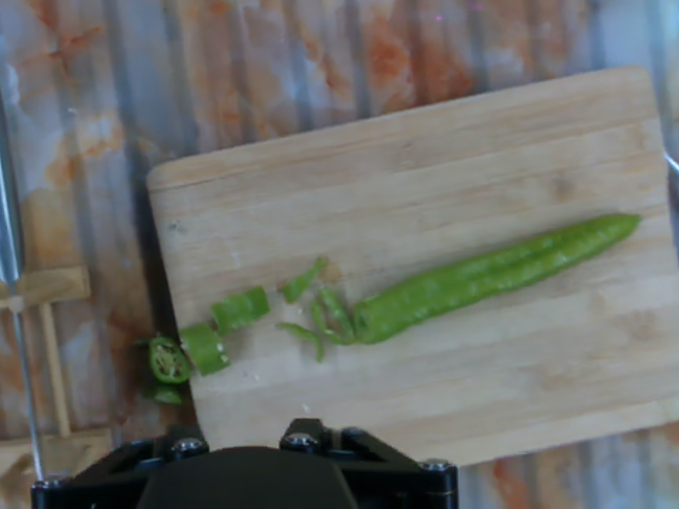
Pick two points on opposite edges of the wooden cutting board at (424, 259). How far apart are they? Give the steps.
True size ≈ 24.0 cm
Endpoints: (395, 113), (467, 464)
Size in pixels = √((467 - 395)² + (464 - 113)²) = 358 px
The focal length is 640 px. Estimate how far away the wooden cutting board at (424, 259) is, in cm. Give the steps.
Depth = focal length × true size / size in pixels = 640 × 24.0 / 358 = 42.9 cm
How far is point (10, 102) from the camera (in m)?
0.437
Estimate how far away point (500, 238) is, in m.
0.421
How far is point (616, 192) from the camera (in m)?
0.418
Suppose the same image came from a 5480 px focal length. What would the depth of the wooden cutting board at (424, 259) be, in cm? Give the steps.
Depth = focal length × true size / size in pixels = 5480 × 24.0 / 358 = 367.4 cm
